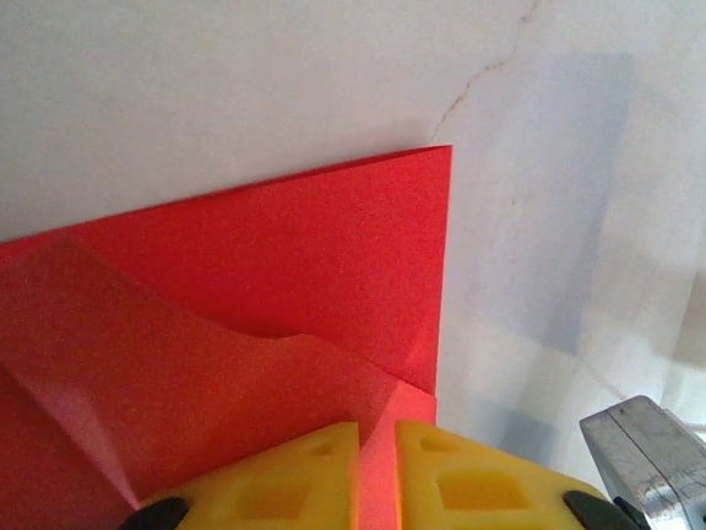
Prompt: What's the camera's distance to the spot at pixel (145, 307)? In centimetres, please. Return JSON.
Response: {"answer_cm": 5.8}

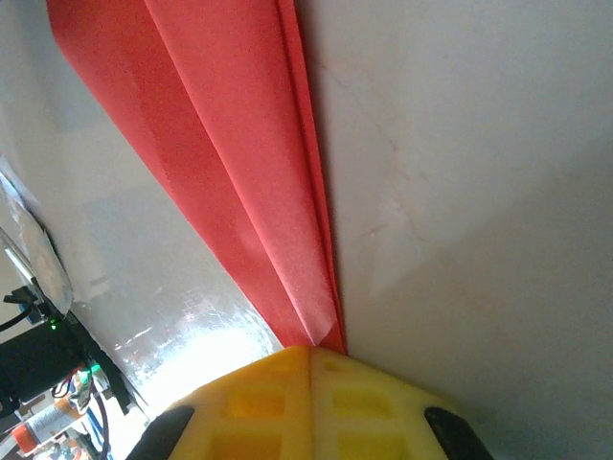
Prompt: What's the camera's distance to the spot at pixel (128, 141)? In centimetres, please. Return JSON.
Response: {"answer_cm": 11.1}

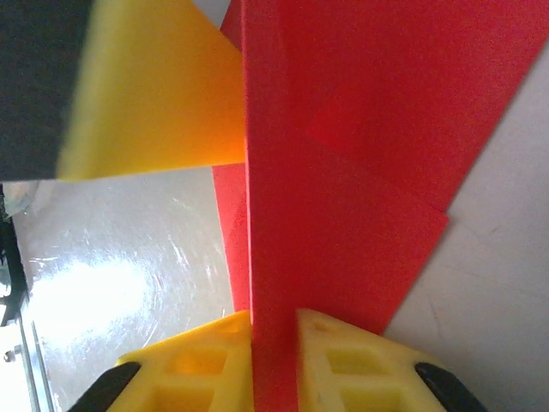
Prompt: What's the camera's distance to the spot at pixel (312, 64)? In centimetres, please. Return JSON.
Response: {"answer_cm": 9.1}

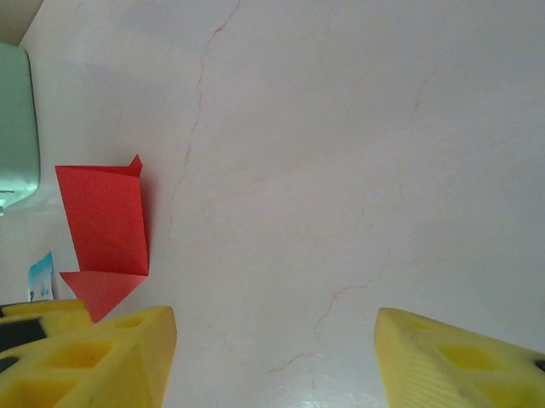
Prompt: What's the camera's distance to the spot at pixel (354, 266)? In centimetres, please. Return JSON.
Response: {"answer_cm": 19.5}

